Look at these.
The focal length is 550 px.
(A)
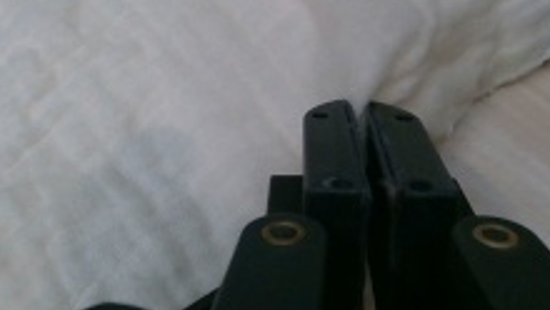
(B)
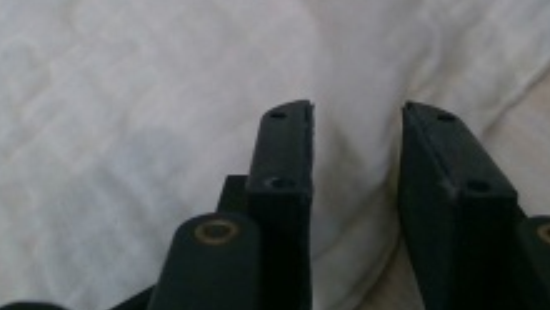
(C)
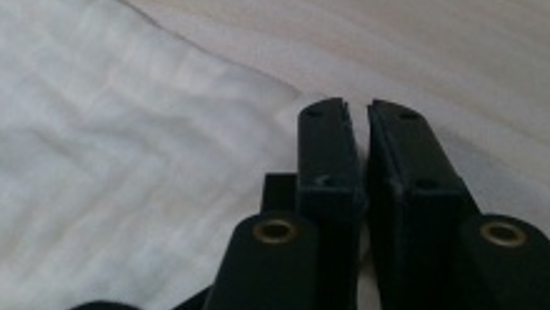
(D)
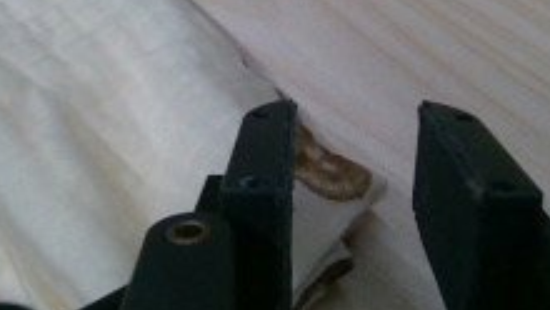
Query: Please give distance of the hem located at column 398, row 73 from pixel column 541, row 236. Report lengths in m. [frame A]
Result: 0.047
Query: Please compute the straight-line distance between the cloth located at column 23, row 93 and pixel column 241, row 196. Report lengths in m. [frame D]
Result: 0.086
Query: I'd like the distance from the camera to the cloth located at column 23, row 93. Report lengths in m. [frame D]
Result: 0.133
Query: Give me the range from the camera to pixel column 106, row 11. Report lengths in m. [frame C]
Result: 0.140
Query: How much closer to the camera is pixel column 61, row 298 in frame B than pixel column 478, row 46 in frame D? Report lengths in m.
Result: 0.040
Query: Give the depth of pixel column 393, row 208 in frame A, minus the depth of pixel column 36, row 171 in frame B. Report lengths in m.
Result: -0.047
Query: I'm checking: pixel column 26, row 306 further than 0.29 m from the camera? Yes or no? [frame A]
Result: No
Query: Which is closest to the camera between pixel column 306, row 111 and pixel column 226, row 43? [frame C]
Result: pixel column 306, row 111
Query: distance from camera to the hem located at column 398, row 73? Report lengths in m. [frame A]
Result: 0.099
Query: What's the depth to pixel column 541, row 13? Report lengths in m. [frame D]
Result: 0.155
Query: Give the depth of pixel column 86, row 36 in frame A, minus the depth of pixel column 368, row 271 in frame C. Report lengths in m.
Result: 0.043
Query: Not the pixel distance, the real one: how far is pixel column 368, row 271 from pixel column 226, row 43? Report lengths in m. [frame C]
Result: 0.067
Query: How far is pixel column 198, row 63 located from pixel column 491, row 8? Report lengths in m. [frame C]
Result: 0.071
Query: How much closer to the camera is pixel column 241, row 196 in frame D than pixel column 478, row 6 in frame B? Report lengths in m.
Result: 0.055
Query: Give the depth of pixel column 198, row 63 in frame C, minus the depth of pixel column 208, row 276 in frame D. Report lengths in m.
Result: 0.069
